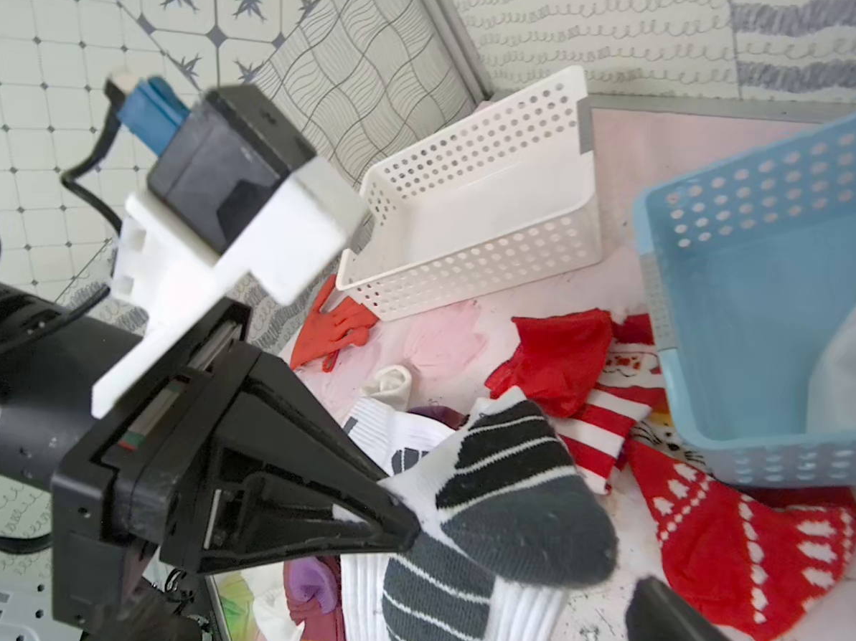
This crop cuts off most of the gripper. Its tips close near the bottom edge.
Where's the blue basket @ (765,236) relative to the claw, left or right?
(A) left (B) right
B
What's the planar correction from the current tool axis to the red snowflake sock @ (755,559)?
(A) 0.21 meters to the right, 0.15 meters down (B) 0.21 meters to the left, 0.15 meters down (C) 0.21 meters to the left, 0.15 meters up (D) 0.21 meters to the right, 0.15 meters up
A
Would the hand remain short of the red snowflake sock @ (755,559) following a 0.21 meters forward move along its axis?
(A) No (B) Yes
A
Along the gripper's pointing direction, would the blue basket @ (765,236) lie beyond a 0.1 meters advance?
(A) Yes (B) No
A
